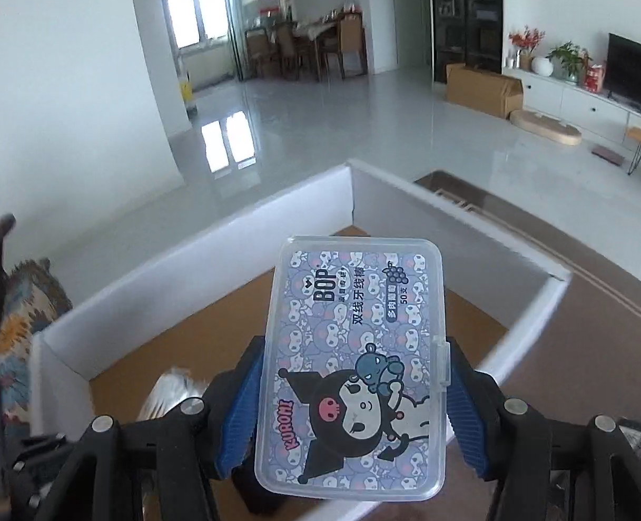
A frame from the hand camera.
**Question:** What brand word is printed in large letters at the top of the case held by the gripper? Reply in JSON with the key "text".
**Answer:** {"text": "BOP"}

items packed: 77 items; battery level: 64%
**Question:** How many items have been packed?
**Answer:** 77 items have been packed.

**Question:** Tell me the distance between the box at pixel column 451, row 219 and the point at column 474, row 79.
**Answer:** 8.6 feet

**Question:** Is the point at column 571, row 174 more in the foreground than the box at pixel column 451, row 219? True or false?
**Answer:** False

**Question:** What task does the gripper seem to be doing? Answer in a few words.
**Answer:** Moving a small plastic case

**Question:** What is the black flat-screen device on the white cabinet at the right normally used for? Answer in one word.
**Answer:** Watching

**Question:** Is the point at column 260, row 104 in excess of 25 feet from the lens? True or false?
**Answer:** False

**Question:** The point at column 410, row 42 and the point at column 412, row 105: distance?
**Answer:** 5.9 feet

